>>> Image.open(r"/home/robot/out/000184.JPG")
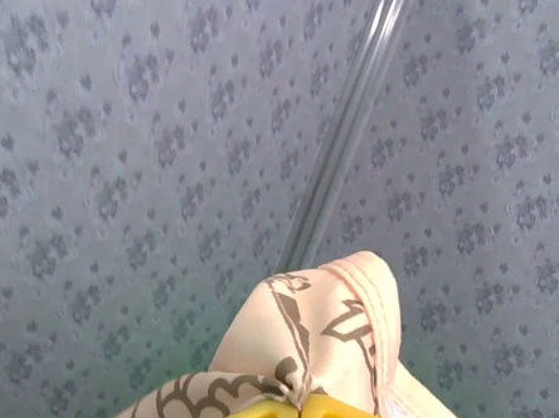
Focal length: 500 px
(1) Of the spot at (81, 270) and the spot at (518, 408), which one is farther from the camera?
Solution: Comparing the spot at (81, 270) and the spot at (518, 408), the more distant object is the spot at (518, 408).
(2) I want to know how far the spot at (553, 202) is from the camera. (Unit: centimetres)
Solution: From where the picture was taken, the spot at (553, 202) is about 62.8 centimetres away.
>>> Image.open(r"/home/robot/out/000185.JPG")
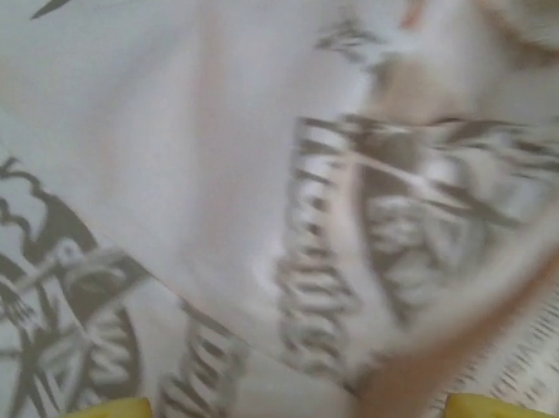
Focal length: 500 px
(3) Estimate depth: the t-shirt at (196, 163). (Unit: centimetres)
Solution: The t-shirt at (196, 163) lies at roughly 11.4 centimetres from the camera.
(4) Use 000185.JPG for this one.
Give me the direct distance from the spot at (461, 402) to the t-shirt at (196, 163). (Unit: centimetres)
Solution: The real-world distance between the spot at (461, 402) and the t-shirt at (196, 163) is approximately 7.4 centimetres.
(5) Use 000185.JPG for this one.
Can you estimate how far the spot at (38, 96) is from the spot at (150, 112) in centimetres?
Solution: Straight-line distance, the spot at (150, 112) to the spot at (38, 96): 2.8 centimetres.
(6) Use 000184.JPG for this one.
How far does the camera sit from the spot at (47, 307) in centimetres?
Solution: Judging by eye, the spot at (47, 307) is 51.7 centimetres from the camera.
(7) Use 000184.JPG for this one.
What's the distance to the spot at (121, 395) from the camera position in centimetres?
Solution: The distance between the lens and the spot at (121, 395) is 66.1 centimetres.
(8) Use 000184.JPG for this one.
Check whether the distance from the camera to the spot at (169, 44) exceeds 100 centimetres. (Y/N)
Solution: N
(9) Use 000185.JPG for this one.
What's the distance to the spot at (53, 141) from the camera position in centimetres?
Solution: The spot at (53, 141) sits 11.7 centimetres from the camera.
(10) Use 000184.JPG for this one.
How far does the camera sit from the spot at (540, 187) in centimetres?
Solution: Judging by eye, the spot at (540, 187) is 63.6 centimetres from the camera.
